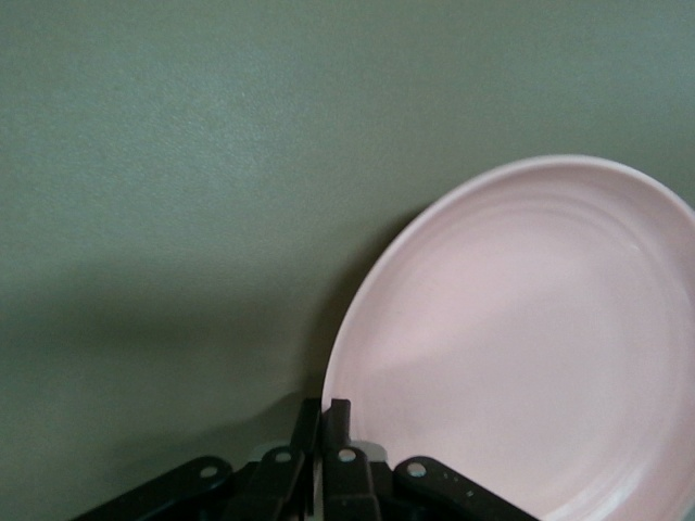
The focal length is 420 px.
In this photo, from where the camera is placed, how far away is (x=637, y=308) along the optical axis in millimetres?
184

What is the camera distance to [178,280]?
0.149 m

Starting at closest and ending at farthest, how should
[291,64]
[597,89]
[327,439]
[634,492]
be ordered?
[327,439], [291,64], [634,492], [597,89]

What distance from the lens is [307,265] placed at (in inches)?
6.49

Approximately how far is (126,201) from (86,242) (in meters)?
0.019

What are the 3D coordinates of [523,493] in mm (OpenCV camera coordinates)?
(75, 99, 181)

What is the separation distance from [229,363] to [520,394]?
0.124 m

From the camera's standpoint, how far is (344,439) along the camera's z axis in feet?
0.427

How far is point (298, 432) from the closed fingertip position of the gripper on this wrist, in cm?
3.2

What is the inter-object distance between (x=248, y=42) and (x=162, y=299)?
3.82 inches

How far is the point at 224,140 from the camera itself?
0.495 feet

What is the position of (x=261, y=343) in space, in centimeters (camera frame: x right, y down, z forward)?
(-3.4, 3.0, 16.1)

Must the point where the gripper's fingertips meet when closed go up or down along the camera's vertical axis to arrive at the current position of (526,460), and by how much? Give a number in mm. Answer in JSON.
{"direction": "down", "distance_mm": 24}

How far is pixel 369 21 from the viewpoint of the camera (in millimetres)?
167

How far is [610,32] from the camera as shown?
0.700 feet

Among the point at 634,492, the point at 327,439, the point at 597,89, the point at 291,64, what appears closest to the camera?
the point at 327,439

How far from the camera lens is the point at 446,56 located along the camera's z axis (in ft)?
0.593

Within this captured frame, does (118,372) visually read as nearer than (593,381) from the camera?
Yes

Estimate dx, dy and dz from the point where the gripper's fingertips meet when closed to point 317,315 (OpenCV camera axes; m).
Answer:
(-0.003, -0.042, 0.004)

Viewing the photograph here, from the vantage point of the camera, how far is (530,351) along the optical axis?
18.2 centimetres

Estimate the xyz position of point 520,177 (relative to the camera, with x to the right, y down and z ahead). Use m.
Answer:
(0.065, -0.033, 0.160)

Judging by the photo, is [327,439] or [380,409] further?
[380,409]

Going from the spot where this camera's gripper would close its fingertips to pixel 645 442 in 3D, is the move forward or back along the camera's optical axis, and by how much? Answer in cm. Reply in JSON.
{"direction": "forward", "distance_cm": 2.2}

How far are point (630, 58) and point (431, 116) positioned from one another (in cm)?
12.8

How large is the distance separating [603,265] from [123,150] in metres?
0.193

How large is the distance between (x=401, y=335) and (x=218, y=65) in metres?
0.120

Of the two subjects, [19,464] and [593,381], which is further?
[593,381]
